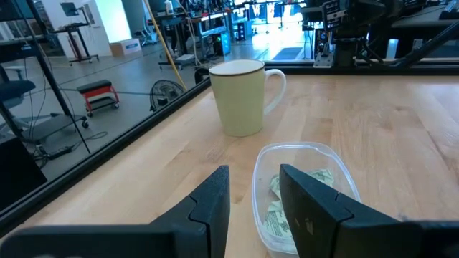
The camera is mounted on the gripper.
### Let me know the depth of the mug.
35 cm

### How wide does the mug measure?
13 cm

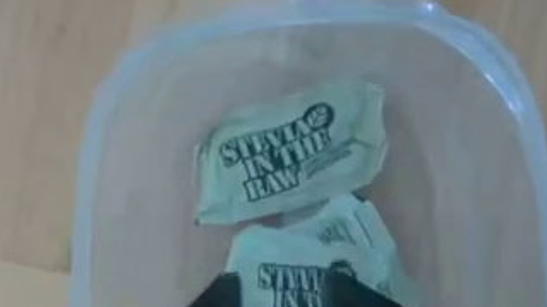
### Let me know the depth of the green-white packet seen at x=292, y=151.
15 cm

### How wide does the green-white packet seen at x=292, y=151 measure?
3 cm

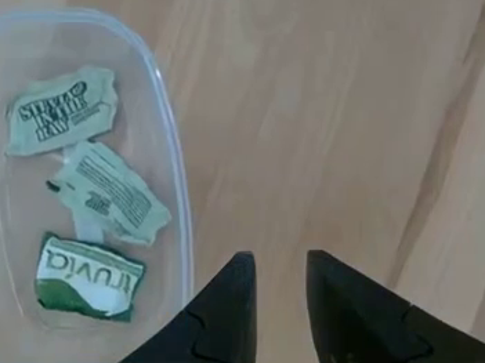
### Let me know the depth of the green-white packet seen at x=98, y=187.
20 cm

